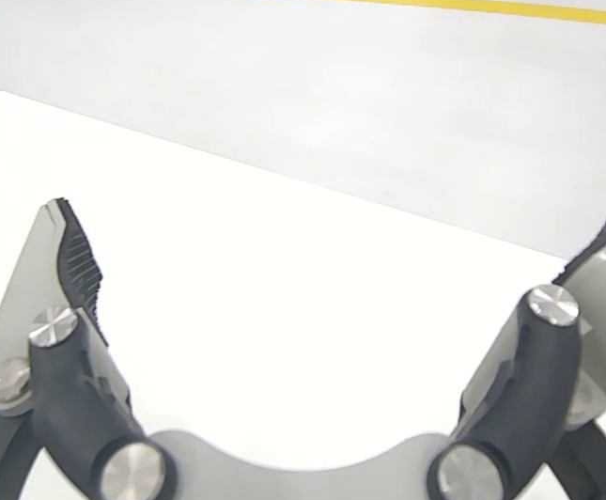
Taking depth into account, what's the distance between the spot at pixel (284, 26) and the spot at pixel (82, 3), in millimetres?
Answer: 1193
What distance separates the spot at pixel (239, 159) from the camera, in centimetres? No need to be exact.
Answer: 140
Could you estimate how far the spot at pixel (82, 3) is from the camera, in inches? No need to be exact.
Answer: 85
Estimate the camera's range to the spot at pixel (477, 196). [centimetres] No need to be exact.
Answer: 115
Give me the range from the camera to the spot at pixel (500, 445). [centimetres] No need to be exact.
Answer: 7
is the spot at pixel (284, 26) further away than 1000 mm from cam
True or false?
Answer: true
